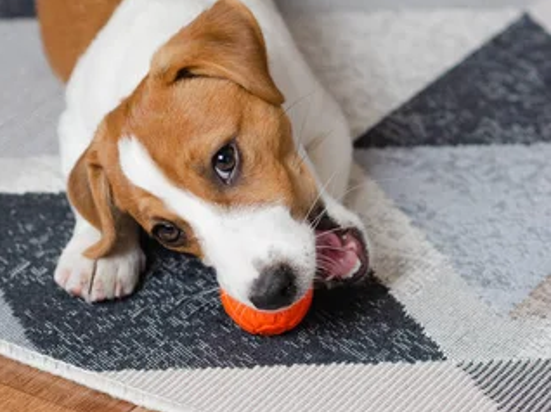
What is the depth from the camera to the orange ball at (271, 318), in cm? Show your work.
Edge pixels: (221, 302), (312, 302)
Physical size across the view ≈ 4.3 cm
Apparent size = 312 - 221 = 91 px
Focal length ≈ 2520 px
Depth = focal length · physical size / apparent size = 2520 · 4.3 / 91 = 119.1 cm
